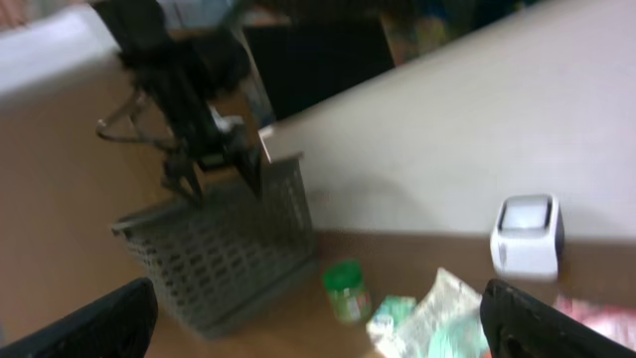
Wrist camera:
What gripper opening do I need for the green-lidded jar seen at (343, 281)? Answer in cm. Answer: I'd say 6.2 centimeters.
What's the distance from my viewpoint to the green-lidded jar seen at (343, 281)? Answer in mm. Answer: Maybe 529 millimeters.
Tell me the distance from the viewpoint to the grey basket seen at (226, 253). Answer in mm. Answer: About 644 millimeters from the camera.
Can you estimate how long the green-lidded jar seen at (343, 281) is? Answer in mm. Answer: close to 97 millimeters
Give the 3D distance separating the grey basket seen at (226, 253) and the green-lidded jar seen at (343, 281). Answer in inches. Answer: approx 9.9 inches
